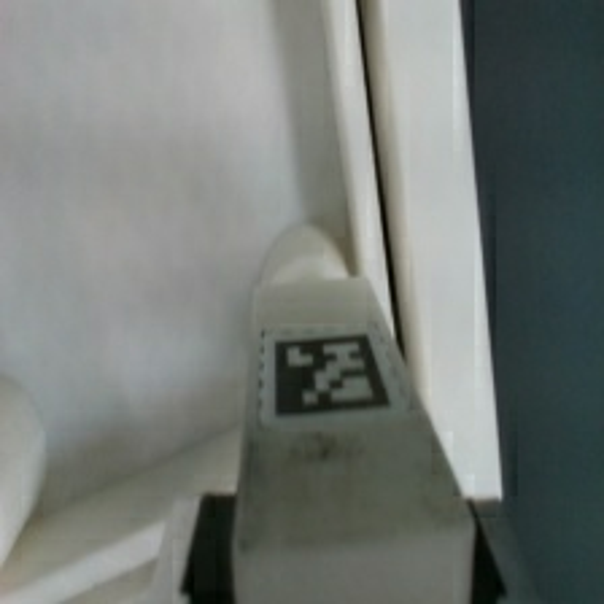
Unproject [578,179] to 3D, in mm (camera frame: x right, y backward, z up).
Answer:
(98, -153, 24)

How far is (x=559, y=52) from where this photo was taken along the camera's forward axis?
0.146 metres

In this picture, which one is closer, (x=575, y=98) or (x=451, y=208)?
(x=451, y=208)

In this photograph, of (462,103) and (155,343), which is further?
(155,343)

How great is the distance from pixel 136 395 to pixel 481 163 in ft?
0.431

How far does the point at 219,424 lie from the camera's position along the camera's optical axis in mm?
157

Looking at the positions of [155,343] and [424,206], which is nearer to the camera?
[424,206]

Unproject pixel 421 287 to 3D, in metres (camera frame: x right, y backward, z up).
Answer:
(0.034, -0.126, 0.002)

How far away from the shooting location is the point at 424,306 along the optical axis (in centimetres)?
12.7

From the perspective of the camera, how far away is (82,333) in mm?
150

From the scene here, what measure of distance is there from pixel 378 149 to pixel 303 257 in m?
0.034

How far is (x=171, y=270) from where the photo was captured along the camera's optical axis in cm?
14.8

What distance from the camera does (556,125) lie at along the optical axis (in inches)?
5.89

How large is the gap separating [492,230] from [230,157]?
0.308 ft

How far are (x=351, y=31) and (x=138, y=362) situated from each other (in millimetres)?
97

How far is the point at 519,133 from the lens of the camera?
149mm

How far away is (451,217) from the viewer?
12.3 centimetres

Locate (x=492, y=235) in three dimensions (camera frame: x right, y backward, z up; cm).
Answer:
(6.7, -15.4, 1.2)

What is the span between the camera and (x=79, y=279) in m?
0.147
